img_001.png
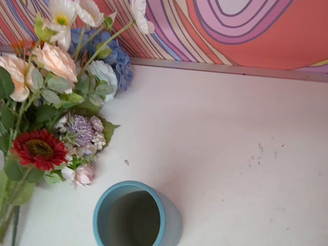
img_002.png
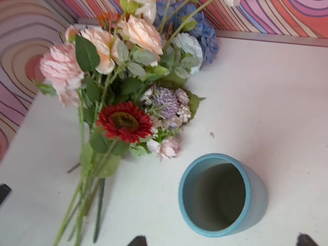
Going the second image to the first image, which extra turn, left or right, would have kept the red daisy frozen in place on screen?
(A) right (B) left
(B) left

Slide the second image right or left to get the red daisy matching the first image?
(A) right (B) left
(B) left

